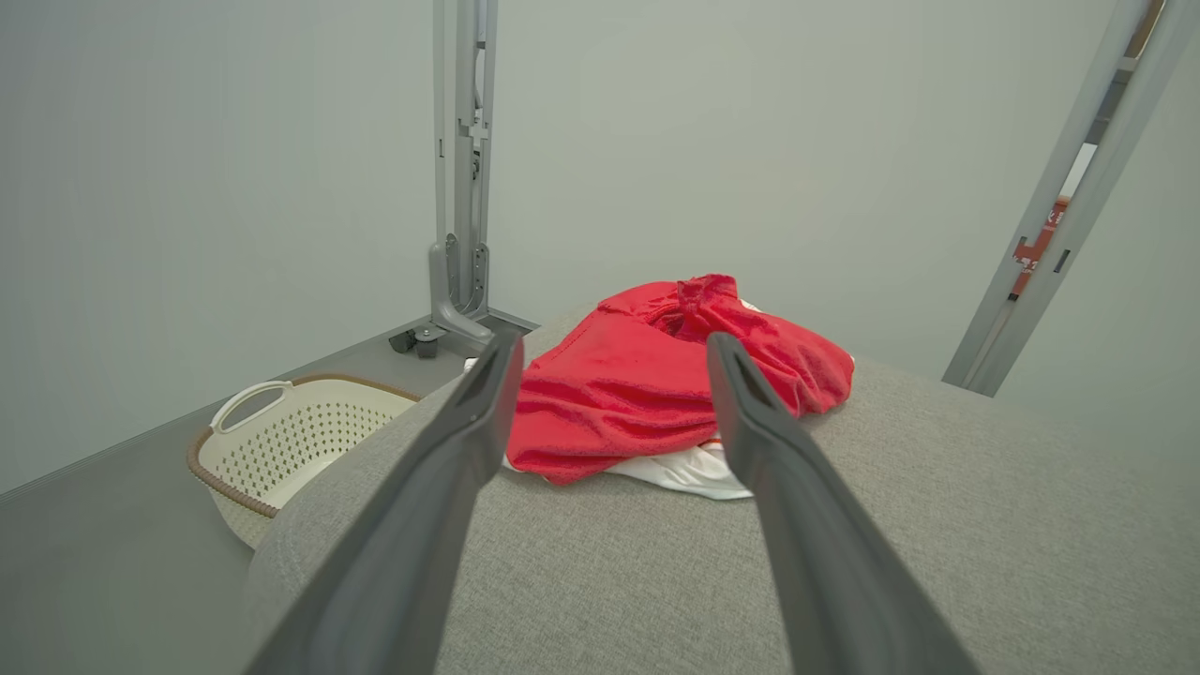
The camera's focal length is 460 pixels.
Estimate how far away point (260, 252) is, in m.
0.695
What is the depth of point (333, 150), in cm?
74.5
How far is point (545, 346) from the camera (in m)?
0.463
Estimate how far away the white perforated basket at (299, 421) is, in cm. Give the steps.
Actual size ≈ 23.5 cm
Endpoints: (214, 499), (349, 376)
Size in pixels = √((349 − 214)² + (499 − 376)²) = 183 px
Distance from the camera = focal length × actual size / size in pixels = 460 × 23.5 / 183 = 59.1 cm
